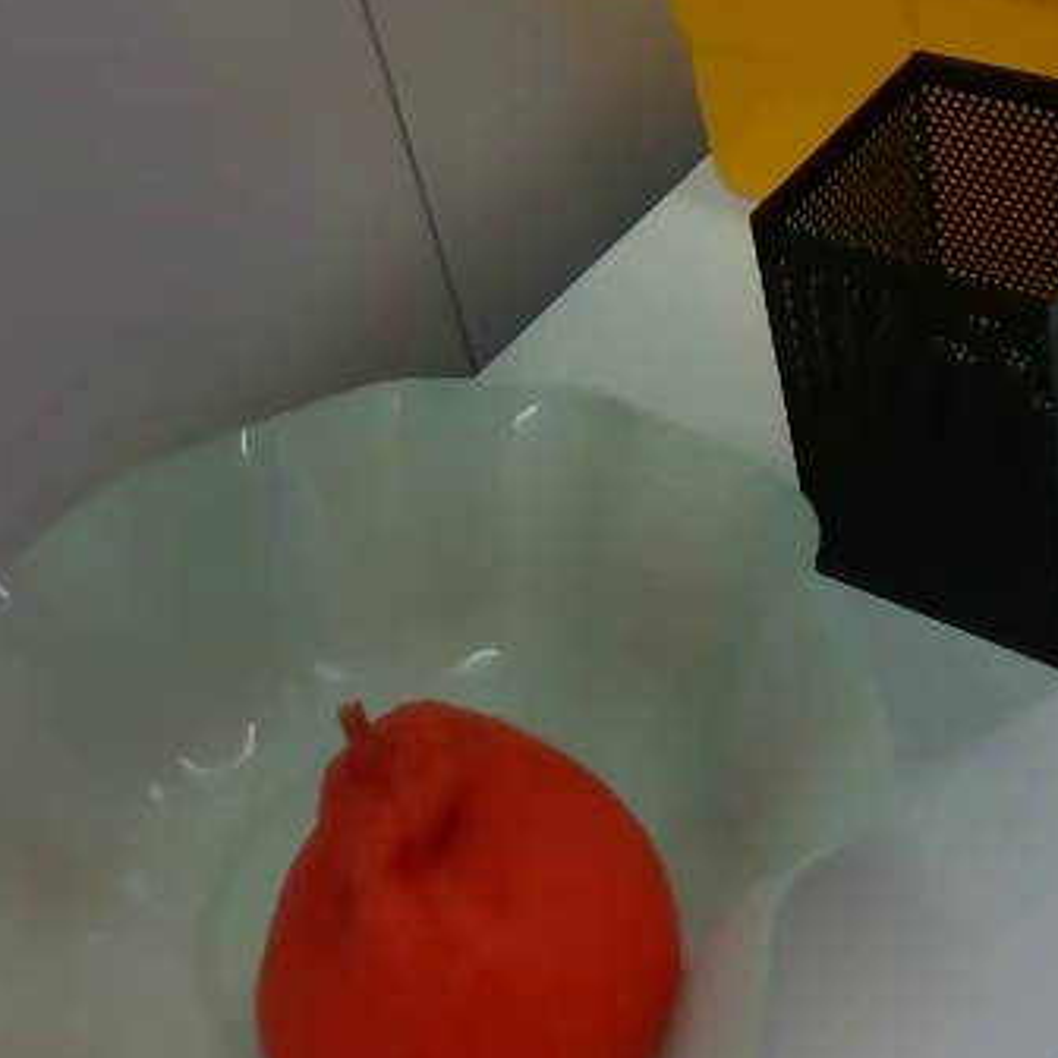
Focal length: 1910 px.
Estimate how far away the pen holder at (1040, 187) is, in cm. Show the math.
Actual span ≈ 12.9 cm
Opposite edges: (979, 64), (979, 634)
Apparent span = 634 - 64 = 570 px
Distance = focal length × actual span / apparent span = 1910 × 12.9 / 570 = 43.2 cm
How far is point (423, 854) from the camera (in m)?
0.342
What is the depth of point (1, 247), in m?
0.447
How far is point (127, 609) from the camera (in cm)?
43.9
